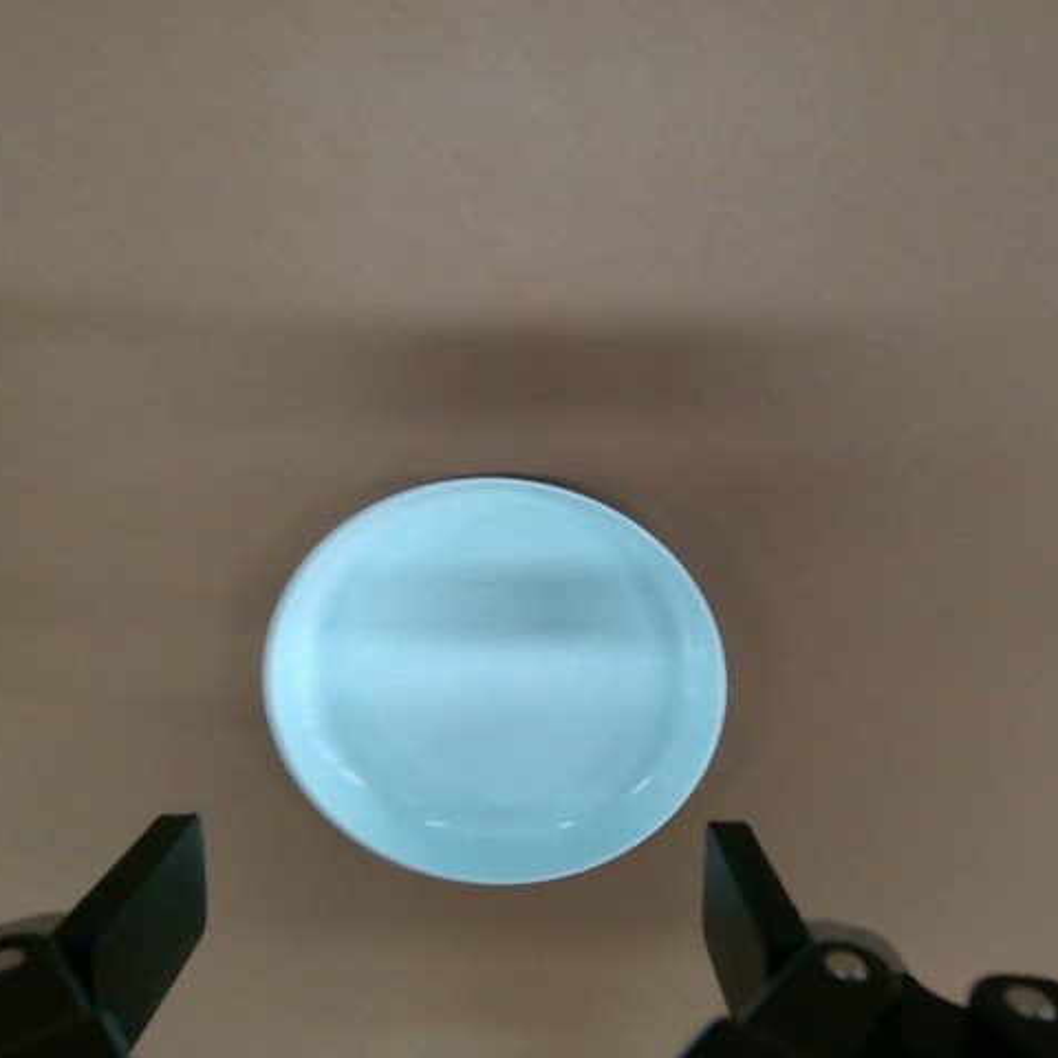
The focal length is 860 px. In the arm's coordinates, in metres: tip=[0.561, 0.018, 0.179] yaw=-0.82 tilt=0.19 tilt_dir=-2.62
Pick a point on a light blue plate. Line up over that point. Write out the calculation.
Light blue plate: pixel (497, 660)
Spot straight below the gripper: (506, 555)
Error right in the image ~ -0.005 m
Error up in the image ~ -0.045 m
Image right, in the arm's axes = (cos(yaw), sin(yaw)) = (cos(-0.82), sin(-0.82)) = (0.682, -0.731)
Image up, in the arm's axes = (-sin(yaw), cos(yaw)) = (0.731, 0.682)
Move = error right * image right + error up * image up = -0.005 * (0.682, -0.731) + (-0.045) * (0.731, 0.682) = (-0.036, -0.027) m
New position = tip + move = (0.561, 0.018) + (-0.036, -0.027) = (0.525, -0.009) m
Length of the move = sqrt((-0.036)**2 + (-0.027)**2) = 0.045 m
Lined up before moving (within 0.02 m)? 0.045 >= 0.02, so no
